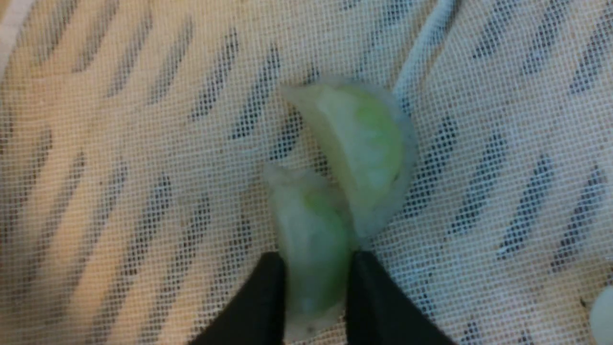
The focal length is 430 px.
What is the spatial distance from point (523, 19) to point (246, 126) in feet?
0.27

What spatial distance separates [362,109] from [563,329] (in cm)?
7.4

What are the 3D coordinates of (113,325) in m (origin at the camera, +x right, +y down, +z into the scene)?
(-0.052, 0.040, 0.117)

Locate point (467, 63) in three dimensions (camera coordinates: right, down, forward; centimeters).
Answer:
(4.4, -3.2, 12.0)

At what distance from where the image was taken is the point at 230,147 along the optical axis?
0.394 feet

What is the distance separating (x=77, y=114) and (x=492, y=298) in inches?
4.91

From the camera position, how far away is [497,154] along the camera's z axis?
0.12m

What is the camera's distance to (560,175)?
0.368ft

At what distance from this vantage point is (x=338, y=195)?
0.11 metres

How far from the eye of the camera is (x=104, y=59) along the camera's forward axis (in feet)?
0.42

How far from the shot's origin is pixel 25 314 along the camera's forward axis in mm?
120

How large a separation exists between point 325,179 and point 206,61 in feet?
0.16

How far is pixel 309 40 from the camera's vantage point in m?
0.12

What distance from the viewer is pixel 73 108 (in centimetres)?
12.6

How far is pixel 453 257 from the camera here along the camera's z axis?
11.3 cm

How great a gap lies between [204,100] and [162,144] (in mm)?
17

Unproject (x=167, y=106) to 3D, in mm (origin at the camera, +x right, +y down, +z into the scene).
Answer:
(-40, -20, 124)
